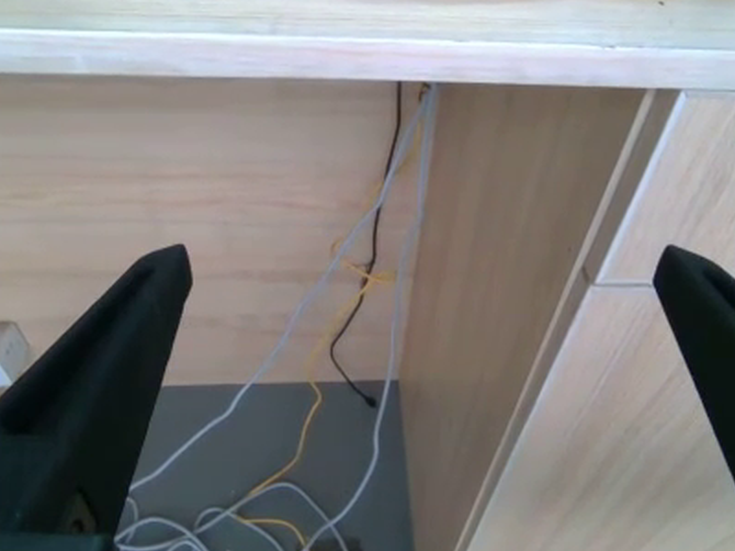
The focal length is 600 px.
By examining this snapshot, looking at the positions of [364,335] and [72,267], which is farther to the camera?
[364,335]

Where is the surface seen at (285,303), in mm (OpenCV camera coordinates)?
(-140, 52, 1075)

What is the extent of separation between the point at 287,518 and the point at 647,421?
2.496 feet

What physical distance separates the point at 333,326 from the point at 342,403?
17.8cm

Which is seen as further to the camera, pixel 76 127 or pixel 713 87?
pixel 76 127

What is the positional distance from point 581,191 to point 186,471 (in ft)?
3.21

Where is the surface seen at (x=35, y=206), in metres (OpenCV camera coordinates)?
(-0.483, -0.100, 0.912)

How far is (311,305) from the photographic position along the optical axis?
108.1 cm

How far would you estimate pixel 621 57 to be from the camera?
0.25m

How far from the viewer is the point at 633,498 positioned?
0.56 metres

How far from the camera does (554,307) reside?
0.39 metres

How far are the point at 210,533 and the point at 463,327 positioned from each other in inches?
25.84

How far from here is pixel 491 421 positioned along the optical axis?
54.5cm

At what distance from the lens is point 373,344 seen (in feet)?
3.78

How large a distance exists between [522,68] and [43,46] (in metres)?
0.18

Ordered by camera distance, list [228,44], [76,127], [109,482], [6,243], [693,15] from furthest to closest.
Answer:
1. [6,243]
2. [76,127]
3. [693,15]
4. [228,44]
5. [109,482]

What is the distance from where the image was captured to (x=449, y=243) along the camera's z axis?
0.74 metres

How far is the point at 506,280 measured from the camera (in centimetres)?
50.7

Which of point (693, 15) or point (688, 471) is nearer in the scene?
point (693, 15)

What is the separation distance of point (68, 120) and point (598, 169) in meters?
0.72

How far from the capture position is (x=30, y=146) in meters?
0.84

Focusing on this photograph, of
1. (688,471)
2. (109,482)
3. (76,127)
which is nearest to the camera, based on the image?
(109,482)

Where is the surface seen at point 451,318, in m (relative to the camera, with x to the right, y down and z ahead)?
(0.102, 0.053, 0.734)
